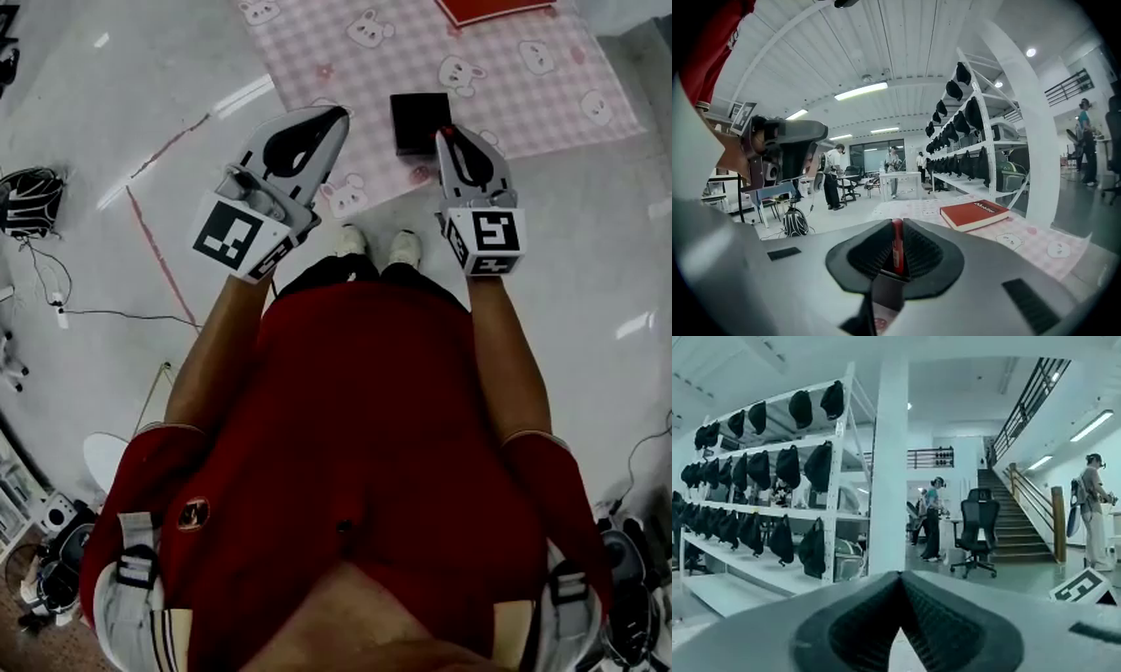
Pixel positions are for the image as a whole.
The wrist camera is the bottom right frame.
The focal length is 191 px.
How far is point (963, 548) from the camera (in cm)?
237.0
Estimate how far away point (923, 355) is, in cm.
176.8
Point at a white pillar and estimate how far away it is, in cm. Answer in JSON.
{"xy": [890, 467], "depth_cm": 148.0}
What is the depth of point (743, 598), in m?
1.41
